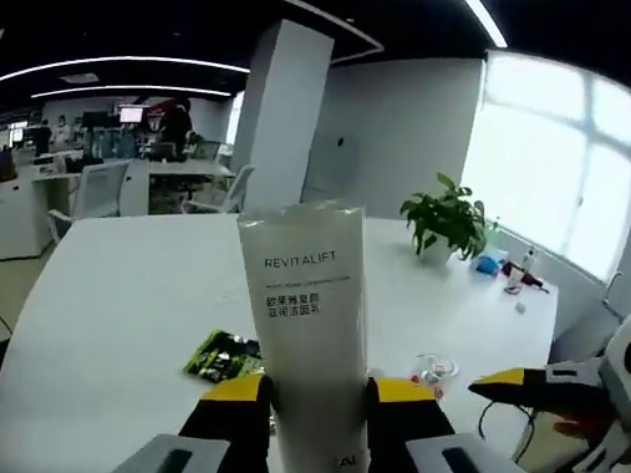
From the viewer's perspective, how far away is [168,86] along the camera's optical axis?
430.3 cm

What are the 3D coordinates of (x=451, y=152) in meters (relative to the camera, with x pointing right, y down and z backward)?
(1.381, -0.880, -2.341)

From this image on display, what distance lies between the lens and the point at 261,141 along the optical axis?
2.753m

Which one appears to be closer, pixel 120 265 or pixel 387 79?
pixel 120 265

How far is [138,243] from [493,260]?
146.1 centimetres

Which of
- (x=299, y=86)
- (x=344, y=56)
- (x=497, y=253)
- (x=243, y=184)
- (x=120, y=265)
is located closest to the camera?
(x=120, y=265)

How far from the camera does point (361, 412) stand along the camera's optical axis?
0.311 ft

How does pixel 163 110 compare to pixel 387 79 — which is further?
pixel 163 110

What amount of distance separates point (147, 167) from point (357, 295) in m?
2.633

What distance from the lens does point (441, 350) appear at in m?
0.481

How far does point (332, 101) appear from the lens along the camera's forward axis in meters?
3.707

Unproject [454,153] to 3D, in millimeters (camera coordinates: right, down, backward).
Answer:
(1410, -863, -2315)

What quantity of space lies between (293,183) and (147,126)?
3055 millimetres

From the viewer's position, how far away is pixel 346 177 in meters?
3.514

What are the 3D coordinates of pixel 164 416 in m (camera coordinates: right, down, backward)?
(-0.191, 0.223, -0.233)

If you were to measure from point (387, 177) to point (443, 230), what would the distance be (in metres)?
2.202

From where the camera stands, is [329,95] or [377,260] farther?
[329,95]

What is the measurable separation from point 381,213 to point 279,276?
3086 mm

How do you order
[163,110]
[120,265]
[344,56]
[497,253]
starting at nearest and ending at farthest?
[120,265] → [497,253] → [344,56] → [163,110]

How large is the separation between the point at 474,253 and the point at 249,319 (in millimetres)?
943

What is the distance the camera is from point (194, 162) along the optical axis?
283.0 cm

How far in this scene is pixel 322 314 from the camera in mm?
98

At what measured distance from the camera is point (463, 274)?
3.246ft
